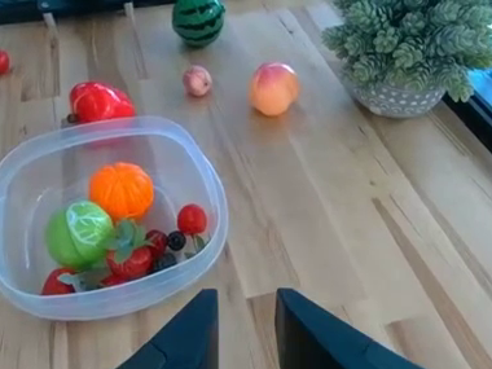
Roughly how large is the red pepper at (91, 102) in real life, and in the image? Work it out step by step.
Actual size ≈ 5.6 cm
Edge pixels: (70, 102), (131, 102)
Size in pixels = 131 − 70 = 61 px
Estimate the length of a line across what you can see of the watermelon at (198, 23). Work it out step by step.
Actual size ≈ 6.0 cm
Edge pixels: (172, 23), (223, 23)
Size in pixels = 223 − 172 = 51 px
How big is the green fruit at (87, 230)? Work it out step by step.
Actual size ≈ 4.9 cm
Edge pixels: (48, 249), (111, 220)
Size in pixels = √((111 − 48)² + (249 − 220)²) = 69 px
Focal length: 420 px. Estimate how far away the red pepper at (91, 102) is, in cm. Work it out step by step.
Depth = focal length × actual size ÷ size in pixels = 420 × 5.6 ÷ 61 = 38.6 cm
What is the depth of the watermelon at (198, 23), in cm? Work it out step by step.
Depth = focal length × actual size ÷ size in pixels = 420 × 6.0 ÷ 51 = 49.4 cm
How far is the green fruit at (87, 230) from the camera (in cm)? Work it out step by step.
Depth = focal length × actual size ÷ size in pixels = 420 × 4.9 ÷ 69 = 29.8 cm
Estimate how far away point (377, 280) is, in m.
0.327
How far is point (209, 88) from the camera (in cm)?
46.4
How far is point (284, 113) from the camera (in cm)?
45.1
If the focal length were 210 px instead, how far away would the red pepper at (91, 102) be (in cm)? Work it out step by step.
Depth = focal length × actual size ÷ size in pixels = 210 × 5.6 ÷ 61 = 19.3 cm
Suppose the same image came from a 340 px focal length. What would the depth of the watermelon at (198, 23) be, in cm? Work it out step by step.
Depth = focal length × actual size ÷ size in pixels = 340 × 6.0 ÷ 51 = 40.0 cm
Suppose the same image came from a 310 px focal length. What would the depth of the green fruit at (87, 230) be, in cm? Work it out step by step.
Depth = focal length × actual size ÷ size in pixels = 310 × 4.9 ÷ 69 = 22.0 cm
